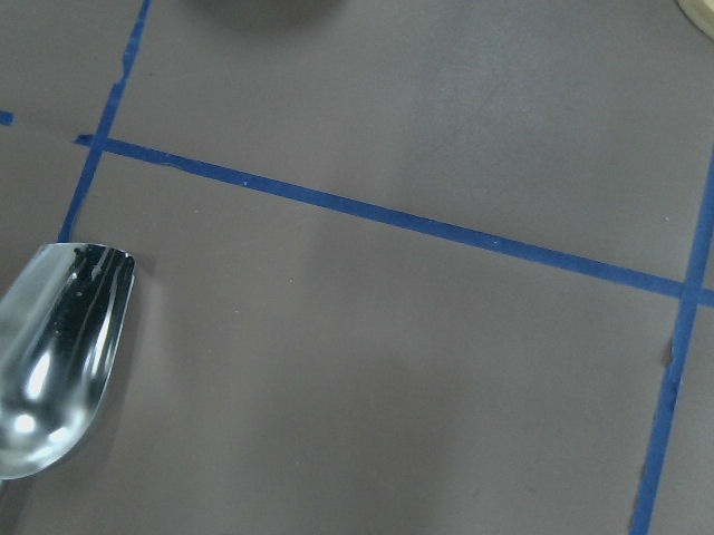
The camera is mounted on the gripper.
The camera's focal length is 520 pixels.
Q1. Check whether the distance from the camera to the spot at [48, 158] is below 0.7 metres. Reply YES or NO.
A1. YES

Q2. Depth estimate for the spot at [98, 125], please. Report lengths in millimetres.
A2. The camera is 371 millimetres from the spot at [98, 125].

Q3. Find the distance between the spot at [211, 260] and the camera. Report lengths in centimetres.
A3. About 34.8 centimetres from the camera.

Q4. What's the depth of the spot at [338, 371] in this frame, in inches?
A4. 13.0 inches or so.

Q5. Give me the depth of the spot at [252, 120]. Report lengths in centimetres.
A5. Somewhere near 35.8 centimetres.

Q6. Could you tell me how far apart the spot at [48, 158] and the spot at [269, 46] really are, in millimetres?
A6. Best guess: 179 millimetres.

